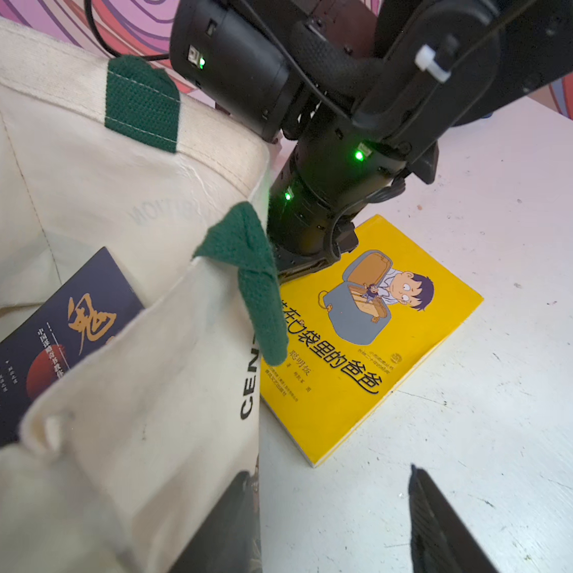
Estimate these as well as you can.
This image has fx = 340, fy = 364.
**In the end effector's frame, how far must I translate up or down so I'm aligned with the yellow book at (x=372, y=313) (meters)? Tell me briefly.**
Shift 0.07 m down.

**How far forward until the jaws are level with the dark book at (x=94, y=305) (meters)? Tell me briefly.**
The dark book at (x=94, y=305): 0.16 m.

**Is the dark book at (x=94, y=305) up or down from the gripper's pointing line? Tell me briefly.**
Shift down.

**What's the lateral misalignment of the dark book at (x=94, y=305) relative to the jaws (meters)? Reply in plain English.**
0.17 m to the left to line up with the dark book at (x=94, y=305).

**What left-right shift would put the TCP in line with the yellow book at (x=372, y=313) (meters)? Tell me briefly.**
About 0.04 m to the right, I think.

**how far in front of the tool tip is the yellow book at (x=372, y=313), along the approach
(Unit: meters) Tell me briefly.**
Estimated 0.22 m.

